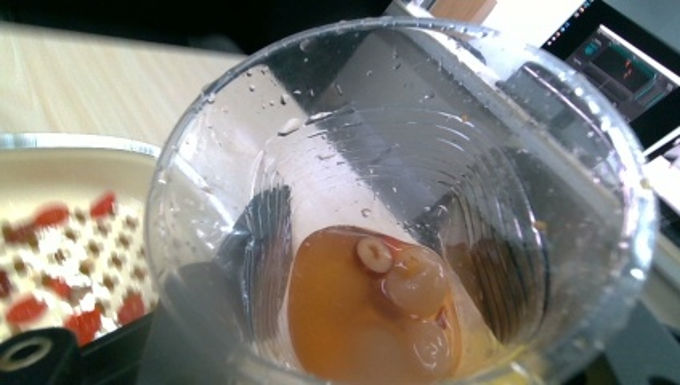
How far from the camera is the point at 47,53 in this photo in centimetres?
37.1

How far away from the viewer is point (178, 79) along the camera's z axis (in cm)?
46.5

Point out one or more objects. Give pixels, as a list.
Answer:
- clear plastic cup (401, 209)

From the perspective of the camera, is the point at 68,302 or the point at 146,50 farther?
the point at 146,50

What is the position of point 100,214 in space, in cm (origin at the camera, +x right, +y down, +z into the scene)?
(-11.8, 1.1, 17.0)

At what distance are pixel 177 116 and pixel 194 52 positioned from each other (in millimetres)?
170

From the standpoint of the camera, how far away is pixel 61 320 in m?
0.14

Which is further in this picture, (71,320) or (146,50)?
(146,50)

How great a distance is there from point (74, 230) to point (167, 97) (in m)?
0.32

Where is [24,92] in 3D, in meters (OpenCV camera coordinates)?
(-0.297, -0.094, 0.328)

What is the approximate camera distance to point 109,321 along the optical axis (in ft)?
0.48

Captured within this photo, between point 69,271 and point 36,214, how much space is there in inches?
1.24

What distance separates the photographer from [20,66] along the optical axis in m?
0.34

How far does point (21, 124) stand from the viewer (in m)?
0.30

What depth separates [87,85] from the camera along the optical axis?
373mm

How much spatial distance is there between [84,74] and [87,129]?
8.8cm

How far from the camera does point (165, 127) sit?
15.54 inches
